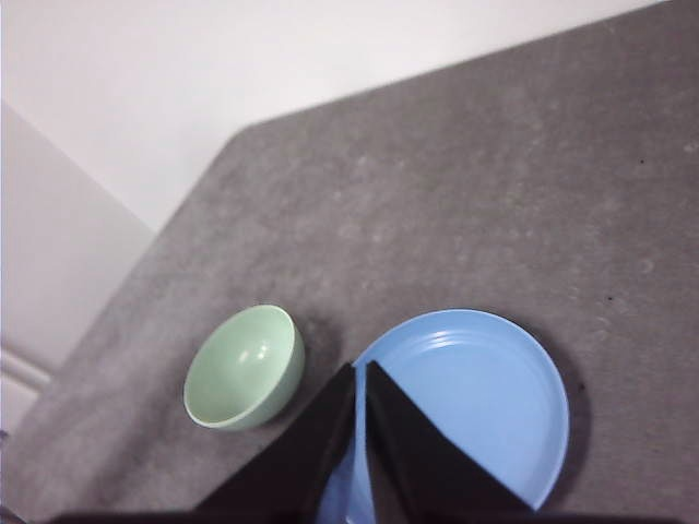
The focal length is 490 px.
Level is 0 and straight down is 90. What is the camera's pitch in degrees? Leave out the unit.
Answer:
38
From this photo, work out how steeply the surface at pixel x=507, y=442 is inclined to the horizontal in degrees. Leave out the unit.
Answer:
5
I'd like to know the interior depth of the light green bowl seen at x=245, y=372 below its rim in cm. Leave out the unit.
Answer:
5.2
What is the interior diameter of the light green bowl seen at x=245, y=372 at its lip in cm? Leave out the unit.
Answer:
12.5
